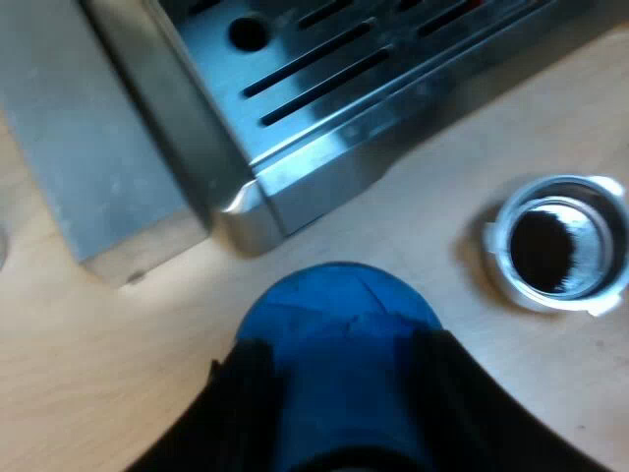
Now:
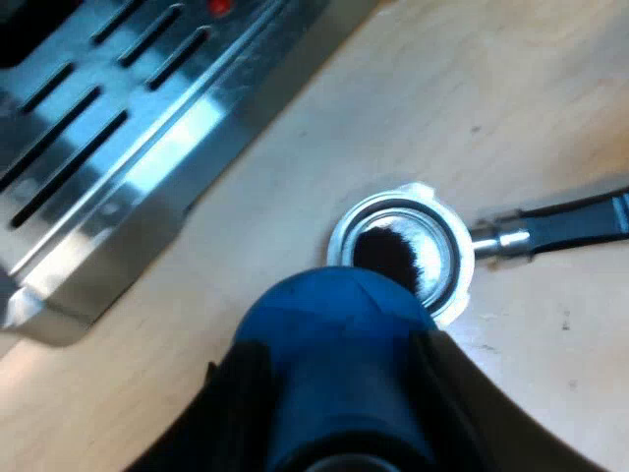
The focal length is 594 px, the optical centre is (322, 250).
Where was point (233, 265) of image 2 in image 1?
[412, 225]
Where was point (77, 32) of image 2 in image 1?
out of view
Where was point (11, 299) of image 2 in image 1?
[243, 186]
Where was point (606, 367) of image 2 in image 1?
out of view
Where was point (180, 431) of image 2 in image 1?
on the gripper
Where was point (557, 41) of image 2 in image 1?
out of view
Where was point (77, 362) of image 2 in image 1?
[251, 274]
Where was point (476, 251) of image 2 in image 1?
out of view
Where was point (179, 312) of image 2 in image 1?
[353, 254]
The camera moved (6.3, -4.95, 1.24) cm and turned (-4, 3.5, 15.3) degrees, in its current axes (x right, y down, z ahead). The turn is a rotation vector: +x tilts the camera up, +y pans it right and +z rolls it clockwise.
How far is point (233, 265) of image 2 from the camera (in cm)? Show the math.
Same point in image 1: (412, 225)
Lens distortion: small
Without the rotation = (412, 225) rotated by (4, -3.5, -15.3) degrees = (361, 166)
Shift in x = 361 - 233 = 128 px
Pixels from centre = 361 - 322 = 39 px
Depth = (focal length * move right - pixels from centre * move ahead) / shift = (594 * 6.3 - 39 * 1.24) / 128 = (3742.2 - 48.36) / 128 = 3693.84 / 128 = 28.9 cm
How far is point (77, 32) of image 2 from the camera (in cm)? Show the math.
Same point in image 1: out of view, so can't triangulate
Estimated depth ≈ 25.1 cm
